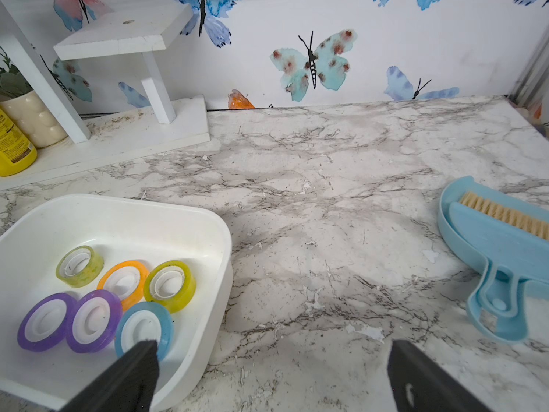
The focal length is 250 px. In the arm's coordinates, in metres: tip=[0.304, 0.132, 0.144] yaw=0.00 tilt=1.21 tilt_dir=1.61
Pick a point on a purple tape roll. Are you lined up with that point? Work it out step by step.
Purple tape roll: at (45, 327)
Where the gripper would land if lowered straight down: (285, 410)
Error right in the picture ≈ -0.246 m
Error up in the picture ≈ 0.064 m
Picture right, in the arm's axes = (cos(yaw), sin(yaw)) = (cos(0.00), sin(0.00)) = (1.000, 0.000)
Picture up, in the arm's axes = (-sin(yaw), cos(yaw)) = (0.000, 1.000)
Move = error right · picture right + error up · picture up = -0.246 · (1.000, 0.000) + 0.064 · (0.000, 1.000) = (-0.246, 0.064) m
New position = tip + move = (0.304, 0.132) + (-0.246, 0.064) = (0.058, 0.196) m
Length of the move = √((-0.246)² + 0.064²) = 0.254 m
Lined up (within 0.02 m)? 0.254 ≥ 0.02, so no
